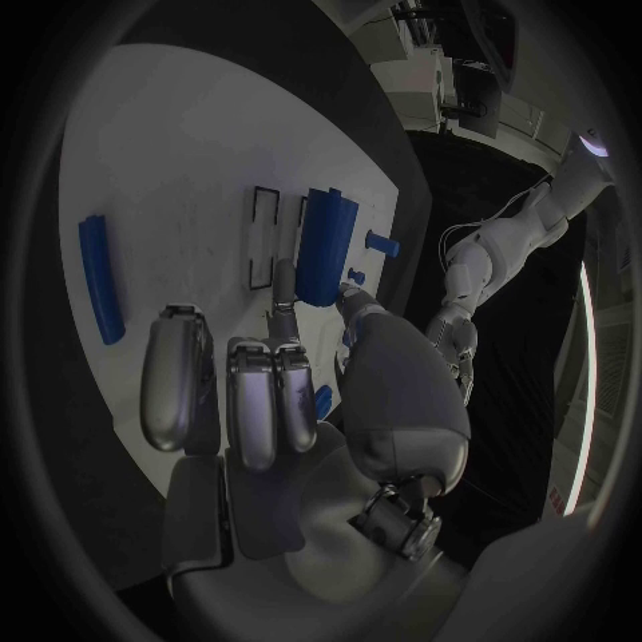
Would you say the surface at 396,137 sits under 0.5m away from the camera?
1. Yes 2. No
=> 1
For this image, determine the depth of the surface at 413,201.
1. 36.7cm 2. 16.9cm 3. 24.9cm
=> 1
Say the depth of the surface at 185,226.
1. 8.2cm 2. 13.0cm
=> 1
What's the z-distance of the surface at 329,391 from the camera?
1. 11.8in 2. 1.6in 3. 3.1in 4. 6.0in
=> 1
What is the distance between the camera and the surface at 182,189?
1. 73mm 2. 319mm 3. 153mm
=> 1
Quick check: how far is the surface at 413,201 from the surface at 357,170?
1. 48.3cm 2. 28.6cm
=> 2
